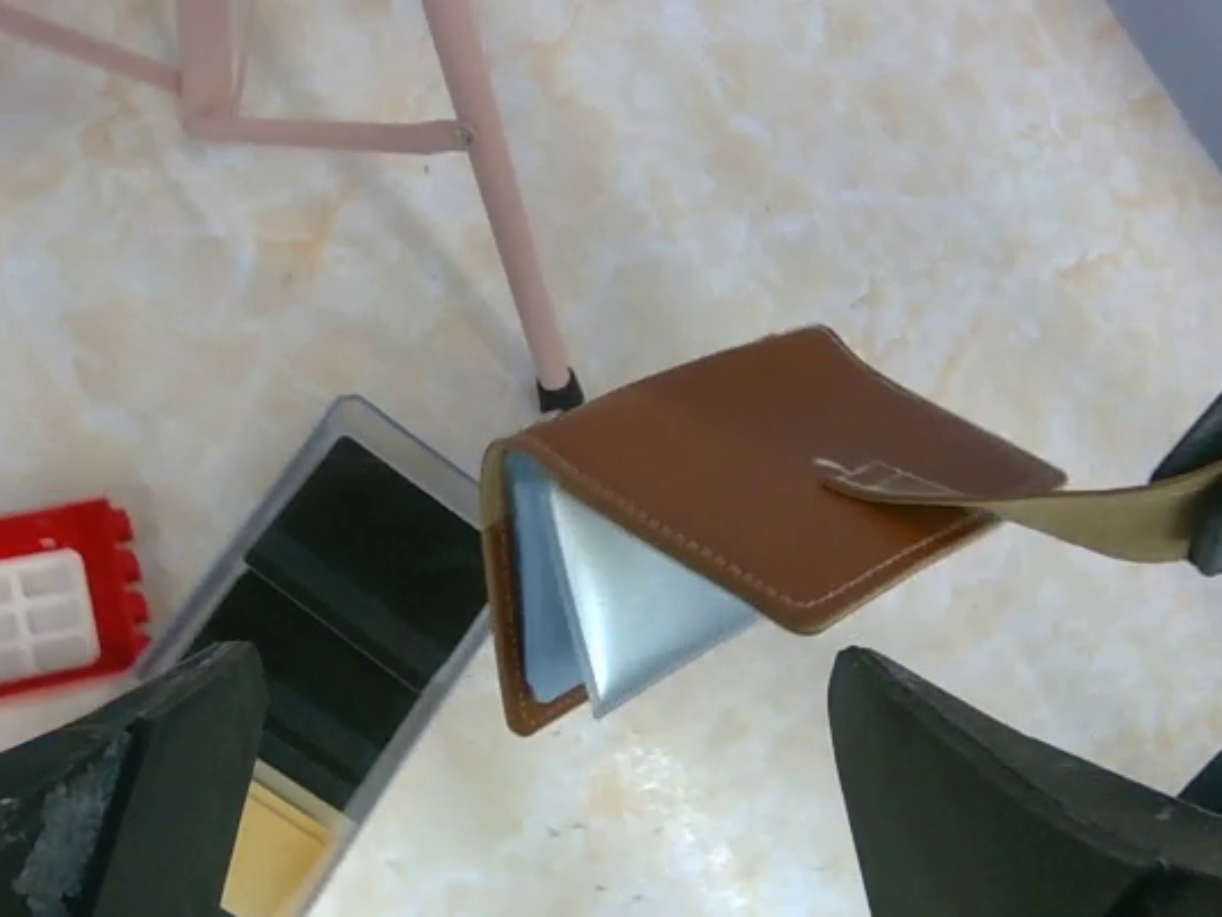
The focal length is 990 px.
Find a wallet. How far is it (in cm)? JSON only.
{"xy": [680, 525], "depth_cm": 17.5}
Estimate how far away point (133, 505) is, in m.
0.388
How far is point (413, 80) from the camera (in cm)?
46.4
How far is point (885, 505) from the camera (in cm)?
18.3
